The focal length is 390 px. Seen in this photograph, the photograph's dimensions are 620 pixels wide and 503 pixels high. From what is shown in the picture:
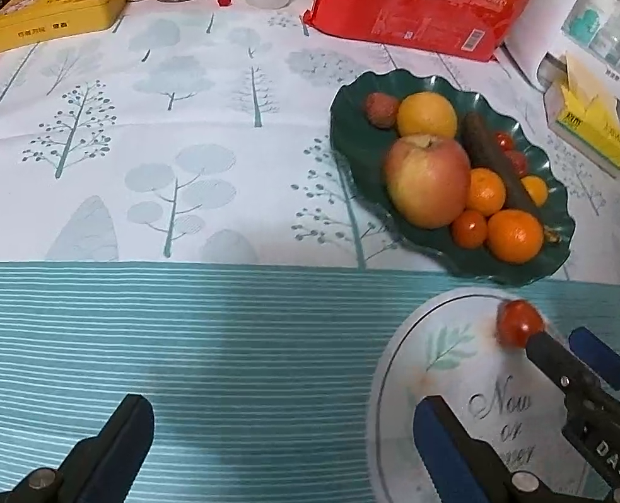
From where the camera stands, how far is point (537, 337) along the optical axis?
0.190 metres

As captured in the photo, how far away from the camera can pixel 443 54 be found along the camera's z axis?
1.549 feet

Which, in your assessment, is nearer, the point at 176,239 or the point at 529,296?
the point at 176,239

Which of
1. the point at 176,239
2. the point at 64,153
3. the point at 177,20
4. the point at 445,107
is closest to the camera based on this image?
the point at 176,239

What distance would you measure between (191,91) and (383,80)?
0.181 metres

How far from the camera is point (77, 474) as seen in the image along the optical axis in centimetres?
6.4

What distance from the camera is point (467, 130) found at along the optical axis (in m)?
0.330

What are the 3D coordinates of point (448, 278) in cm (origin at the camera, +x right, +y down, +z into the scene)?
(10.1, 1.8, 26.9)

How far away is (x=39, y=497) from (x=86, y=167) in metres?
0.264

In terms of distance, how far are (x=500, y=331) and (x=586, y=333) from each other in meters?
0.065

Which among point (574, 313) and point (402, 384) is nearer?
point (402, 384)

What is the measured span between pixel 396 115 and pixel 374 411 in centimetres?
23.6

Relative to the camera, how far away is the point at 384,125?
12.64 inches

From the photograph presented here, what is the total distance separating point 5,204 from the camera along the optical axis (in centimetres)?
23.1

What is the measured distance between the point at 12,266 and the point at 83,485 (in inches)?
8.51

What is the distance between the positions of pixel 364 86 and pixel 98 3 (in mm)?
333

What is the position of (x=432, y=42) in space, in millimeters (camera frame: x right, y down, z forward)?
(166, -282, 447)

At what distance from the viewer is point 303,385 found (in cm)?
21.0

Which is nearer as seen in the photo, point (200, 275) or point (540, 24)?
point (200, 275)

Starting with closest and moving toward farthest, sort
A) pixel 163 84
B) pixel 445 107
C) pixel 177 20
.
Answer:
1. pixel 445 107
2. pixel 163 84
3. pixel 177 20

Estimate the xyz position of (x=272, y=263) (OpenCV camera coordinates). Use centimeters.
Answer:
(-2.4, 0.8, 24.7)

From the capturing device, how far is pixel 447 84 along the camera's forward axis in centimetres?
37.1

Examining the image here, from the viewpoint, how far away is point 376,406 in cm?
21.1
